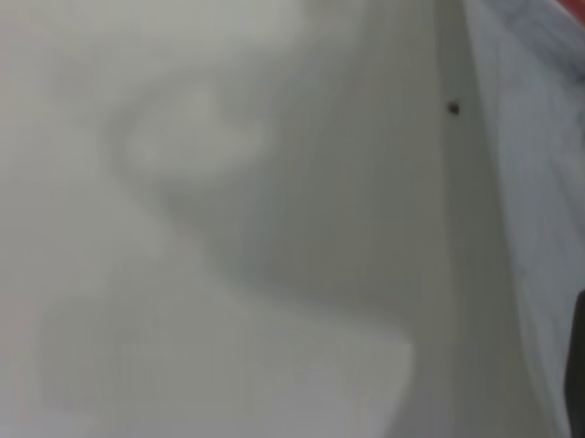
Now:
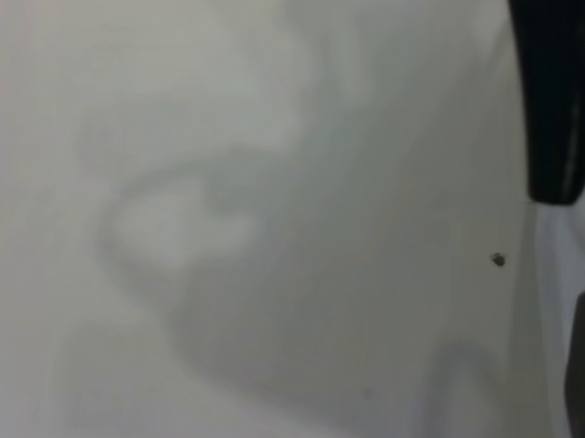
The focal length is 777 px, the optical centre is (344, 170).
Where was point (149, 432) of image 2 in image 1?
[110, 283]
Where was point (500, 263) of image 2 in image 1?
[455, 111]
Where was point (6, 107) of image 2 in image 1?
out of view
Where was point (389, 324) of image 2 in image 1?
[346, 174]
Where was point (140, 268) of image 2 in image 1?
[93, 130]
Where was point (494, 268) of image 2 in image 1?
[451, 117]
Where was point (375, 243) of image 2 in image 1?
[331, 98]
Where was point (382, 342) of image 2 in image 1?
[339, 191]
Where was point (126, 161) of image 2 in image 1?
[72, 27]
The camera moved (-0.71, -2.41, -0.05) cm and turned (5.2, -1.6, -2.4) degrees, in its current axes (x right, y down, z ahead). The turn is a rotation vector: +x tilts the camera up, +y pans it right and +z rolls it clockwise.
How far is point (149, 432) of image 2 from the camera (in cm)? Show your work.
In image 1: (110, 283)
Lens distortion: small
Without the rotation = (110, 283) rotated by (-5.2, 1.6, 2.4) degrees = (124, 345)
Shift in y = 345 − 432 = -87 px
Pixels from centre = 345 − 170 = 175 px
Depth = (focal length × move down − pixels from centre × move ahead) / shift = (777 × (-2.41) − 175 × (-0.05)) / (-87) = (-1872.57 − (-8.75)) / (-87) = -1863.82 / (-87) = 21.4 cm
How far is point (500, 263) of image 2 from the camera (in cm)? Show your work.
In image 1: (455, 111)
Lens distortion: small
Without the rotation = (455, 111) rotated by (-5.2, 1.6, 2.4) degrees = (478, 187)
Shift in y = 187 − 263 = -76 px
Pixels from centre = 187 − 170 = 17 px
Depth = (focal length × move down − pixels from centre × move ahead) / shift = (777 × (-2.41) − 17 × (-0.05)) / (-76) = (-1872.57 − (-0.85)) / (-76) = -1871.72 / (-76) = 24.6 cm
